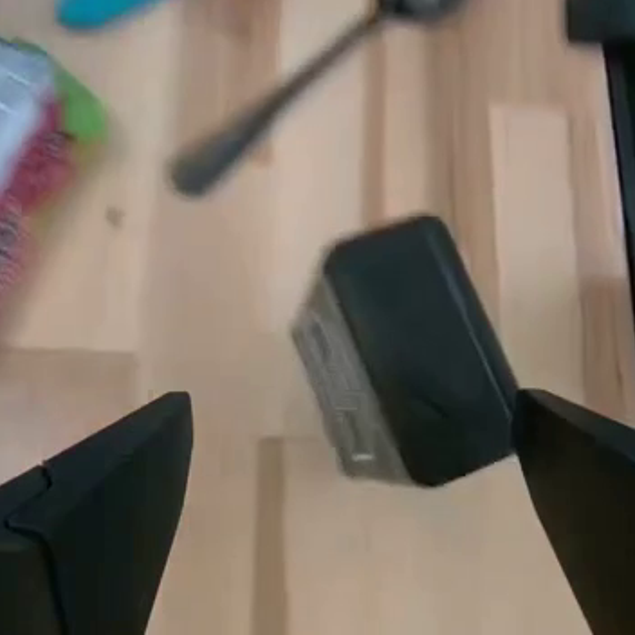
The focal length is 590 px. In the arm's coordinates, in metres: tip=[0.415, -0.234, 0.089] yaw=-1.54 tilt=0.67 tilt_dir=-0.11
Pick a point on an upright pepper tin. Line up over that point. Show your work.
Upright pepper tin: at (406, 352)
Going straight down, the gripper lands at: (312, 458)
Gap right in the image ~ 0.011 m
Gap up in the image ~ 0.016 m
Image right, in the arm's axes = (cos(yaw), sin(yaw)) = (cos(-1.54), sin(-1.54)) = (0.031, -1.000)
Image up, in the arm's axes = (-sin(yaw), cos(yaw)) = (1.000, 0.031)
Move = gap right * image right + gap up * image up = 0.011 * (0.031, -1.000) + 0.016 * (1.000, 0.031) = (0.016, -0.011) m
New position = tip + move = (0.415, -0.234) + (0.016, -0.011) = (0.431, -0.245) m
Length of the move = sqrt(0.016**2 + (-0.011)**2) = 0.019 m
Lined up before the move (within 0.02 m)? 0.019 < 0.02, so yes
